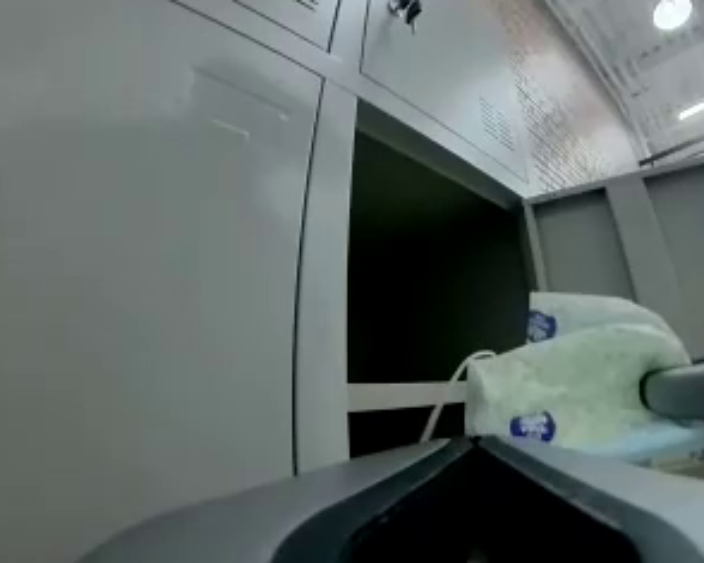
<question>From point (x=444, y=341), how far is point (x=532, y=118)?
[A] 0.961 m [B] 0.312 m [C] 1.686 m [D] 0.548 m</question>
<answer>[C] 1.686 m</answer>
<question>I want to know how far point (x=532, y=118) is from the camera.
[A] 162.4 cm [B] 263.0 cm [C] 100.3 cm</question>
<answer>[A] 162.4 cm</answer>
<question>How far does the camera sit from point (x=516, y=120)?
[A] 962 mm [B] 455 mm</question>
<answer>[B] 455 mm</answer>
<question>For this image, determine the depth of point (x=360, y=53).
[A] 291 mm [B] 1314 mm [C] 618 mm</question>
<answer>[A] 291 mm</answer>
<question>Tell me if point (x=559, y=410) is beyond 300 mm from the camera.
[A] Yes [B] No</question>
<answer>[B] No</answer>
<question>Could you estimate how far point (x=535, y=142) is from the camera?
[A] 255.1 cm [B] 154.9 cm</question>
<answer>[B] 154.9 cm</answer>
